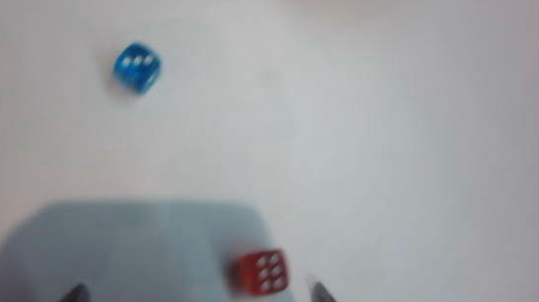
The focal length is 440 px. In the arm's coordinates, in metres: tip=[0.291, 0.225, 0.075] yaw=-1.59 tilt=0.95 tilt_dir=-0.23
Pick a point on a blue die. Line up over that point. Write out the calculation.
Blue die: pixel (137, 64)
Spot straight below the gripper: (174, 281)
Offset right in the picture ≈ -0.018 m
Offset up in the picture ≈ 0.065 m
Picture right, in the arm's axes = (cos(yaw), sin(yaw)) = (cos(-1.59), sin(-1.59)) = (-0.019, -1.000)
Picture up, in the arm's axes = (-sin(yaw), cos(yaw)) = (1.000, -0.019)
Move = offset right * picture right + offset up * picture up = -0.018 * (-0.019, -1.000) + 0.065 * (1.000, -0.019) = (0.065, 0.017) m
Target = tip + move = (0.291, 0.225) + (0.065, 0.017) = (0.356, 0.242) m
Distance to move = sqrt(0.065^2 + 0.017^2) = 0.067 m
Lined up before moving (within 0.02 m)? 0.067 >= 0.02, so no
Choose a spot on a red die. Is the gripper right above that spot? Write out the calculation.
Red die: pixel (261, 270)
Spot straight below the gripper: (174, 281)
Offset right in the picture ≈ 0.024 m
Offset up in the picture ≈ 0.004 m
Picture right, in the arm's axes = (cos(yaw), sin(yaw)) = (cos(-1.59), sin(-1.59)) = (-0.019, -1.000)
Picture up, in the arm's axes = (-sin(yaw), cos(yaw)) = (1.000, -0.019)
Move = offset right * picture right + offset up * picture up = 0.024 * (-0.019, -1.000) + 0.004 * (1.000, -0.019) = (0.004, -0.024) m
Target = tip + move = (0.291, 0.225) + (0.004, -0.024) = (0.295, 0.201) m
Distance to move = sqrt(0.004^2 + (-0.024)^2) = 0.024 m
Lined up (within 0.02 m)? 0.024 >= 0.02, so no
